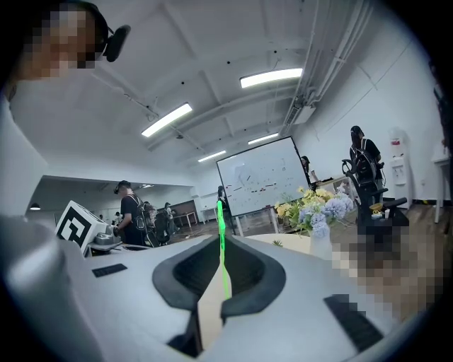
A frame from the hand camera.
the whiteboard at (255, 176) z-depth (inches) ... 57.1
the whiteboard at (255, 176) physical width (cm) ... 115.7
